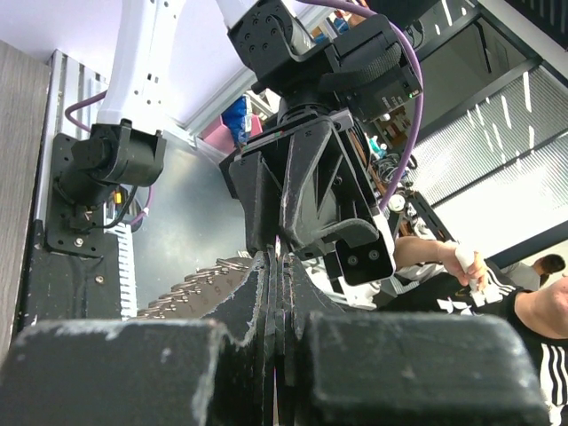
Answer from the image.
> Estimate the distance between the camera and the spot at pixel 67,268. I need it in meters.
About 0.418 m
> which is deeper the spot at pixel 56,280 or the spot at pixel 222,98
The spot at pixel 222,98
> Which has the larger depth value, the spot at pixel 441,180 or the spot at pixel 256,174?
The spot at pixel 441,180
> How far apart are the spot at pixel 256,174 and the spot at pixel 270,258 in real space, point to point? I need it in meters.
About 0.073 m
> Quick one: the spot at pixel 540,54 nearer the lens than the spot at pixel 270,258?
No
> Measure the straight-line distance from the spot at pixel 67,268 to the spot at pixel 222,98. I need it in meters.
About 0.495 m
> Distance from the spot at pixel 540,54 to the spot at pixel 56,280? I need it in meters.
About 4.797 m
